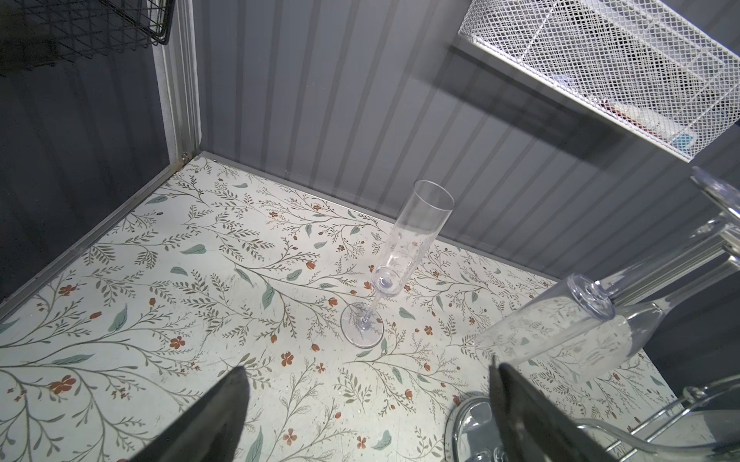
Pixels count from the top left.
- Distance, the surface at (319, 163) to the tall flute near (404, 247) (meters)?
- 0.371 metres
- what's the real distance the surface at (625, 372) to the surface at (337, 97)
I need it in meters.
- 0.807 metres
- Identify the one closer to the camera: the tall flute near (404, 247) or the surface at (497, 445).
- The tall flute near (404, 247)
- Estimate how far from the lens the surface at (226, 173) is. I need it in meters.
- 0.526 metres
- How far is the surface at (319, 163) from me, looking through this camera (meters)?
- 0.582 metres
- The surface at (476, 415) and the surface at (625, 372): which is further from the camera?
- The surface at (625, 372)
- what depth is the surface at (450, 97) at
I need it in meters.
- 0.477 metres
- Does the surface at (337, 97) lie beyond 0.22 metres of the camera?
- Yes
